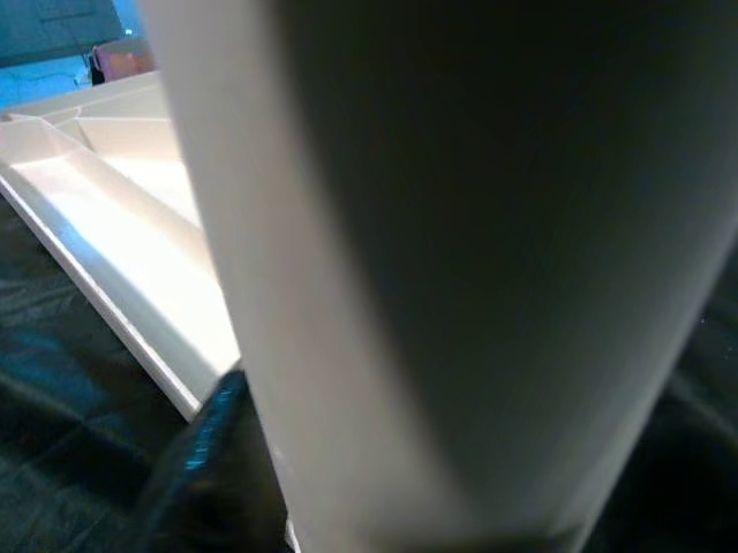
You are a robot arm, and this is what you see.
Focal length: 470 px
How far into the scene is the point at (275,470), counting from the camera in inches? about 2.5 inches
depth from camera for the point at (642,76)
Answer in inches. about 1.7 inches
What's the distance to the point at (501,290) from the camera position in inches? about 1.9 inches
